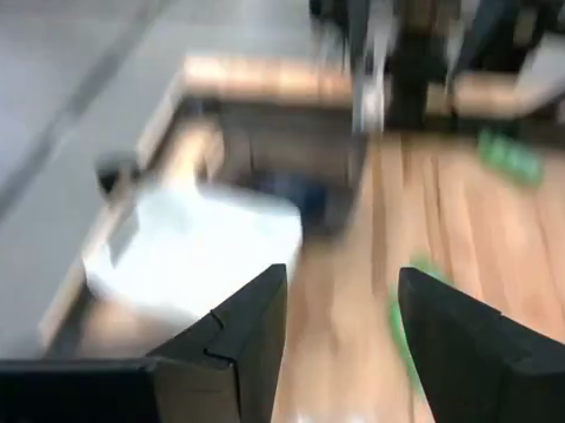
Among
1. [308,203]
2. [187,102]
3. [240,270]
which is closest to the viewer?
[240,270]

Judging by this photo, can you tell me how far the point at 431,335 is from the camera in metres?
0.082

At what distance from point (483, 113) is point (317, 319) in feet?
1.454

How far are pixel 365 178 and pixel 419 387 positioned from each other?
0.290 metres

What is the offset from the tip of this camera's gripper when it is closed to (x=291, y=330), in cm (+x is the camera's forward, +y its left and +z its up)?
(30.6, 0.8, -11.0)

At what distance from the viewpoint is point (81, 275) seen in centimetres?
45.6

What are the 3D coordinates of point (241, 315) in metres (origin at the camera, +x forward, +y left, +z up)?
(0.075, 0.008, -0.020)

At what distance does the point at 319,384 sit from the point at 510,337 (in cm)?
34.9

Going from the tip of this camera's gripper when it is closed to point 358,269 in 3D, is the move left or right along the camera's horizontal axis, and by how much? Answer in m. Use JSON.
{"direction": "right", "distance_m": 0.075}

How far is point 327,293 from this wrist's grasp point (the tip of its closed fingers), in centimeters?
34.2

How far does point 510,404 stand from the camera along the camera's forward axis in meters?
0.055

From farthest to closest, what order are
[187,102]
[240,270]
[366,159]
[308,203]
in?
[187,102], [366,159], [308,203], [240,270]

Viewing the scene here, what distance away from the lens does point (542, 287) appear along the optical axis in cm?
42.8

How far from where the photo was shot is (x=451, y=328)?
0.236ft

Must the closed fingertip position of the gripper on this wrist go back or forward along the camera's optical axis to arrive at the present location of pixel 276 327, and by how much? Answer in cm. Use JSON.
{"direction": "back", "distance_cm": 2.1}

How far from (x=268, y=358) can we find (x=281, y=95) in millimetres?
642

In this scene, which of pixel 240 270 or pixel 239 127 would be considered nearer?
pixel 240 270

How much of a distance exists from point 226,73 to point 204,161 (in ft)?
1.016

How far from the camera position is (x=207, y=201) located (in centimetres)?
45.0

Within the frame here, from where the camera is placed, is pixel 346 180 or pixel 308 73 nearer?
pixel 346 180

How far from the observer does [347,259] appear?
1.536 ft

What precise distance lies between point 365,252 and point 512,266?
18.1cm

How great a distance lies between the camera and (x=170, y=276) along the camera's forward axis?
426mm

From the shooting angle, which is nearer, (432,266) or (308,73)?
(432,266)

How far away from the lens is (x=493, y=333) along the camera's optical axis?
6.4cm

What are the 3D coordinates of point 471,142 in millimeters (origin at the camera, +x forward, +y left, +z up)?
(580, -298, 109)

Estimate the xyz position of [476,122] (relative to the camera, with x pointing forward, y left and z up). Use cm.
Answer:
(57.7, -30.4, 14.0)
